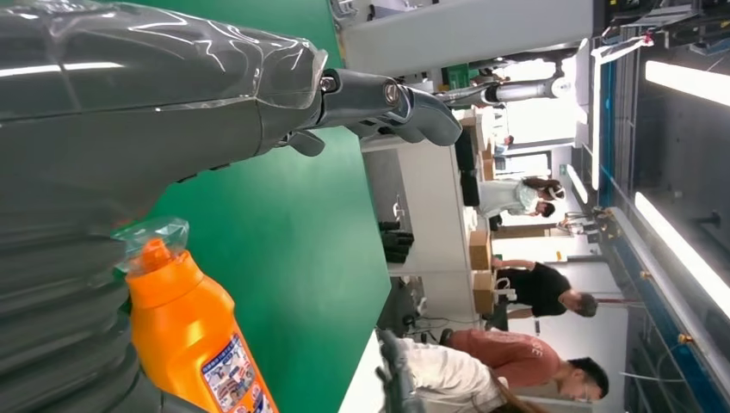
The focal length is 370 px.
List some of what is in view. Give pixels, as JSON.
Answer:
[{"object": "bottle", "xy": [194, 336]}]

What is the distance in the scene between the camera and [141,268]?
0.878ft

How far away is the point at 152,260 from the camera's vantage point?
0.884ft
